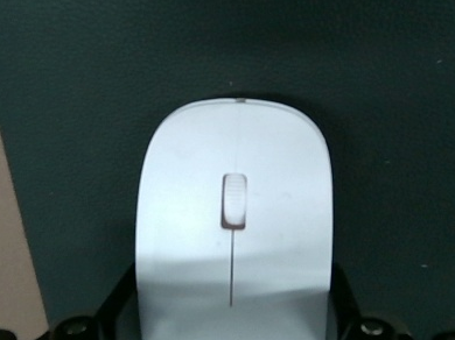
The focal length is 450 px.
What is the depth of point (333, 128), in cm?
15.0
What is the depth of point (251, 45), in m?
0.143
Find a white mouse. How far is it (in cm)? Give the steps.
Location: (235, 212)
Opposite edges: (135, 252), (331, 252)
Apparent size = 331 - 135 = 196 px
Physical size: about 5.2 cm
Distance = focal length * physical size / apparent size = 450 * 5.2 / 196 = 11.9 cm
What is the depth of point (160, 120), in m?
0.150
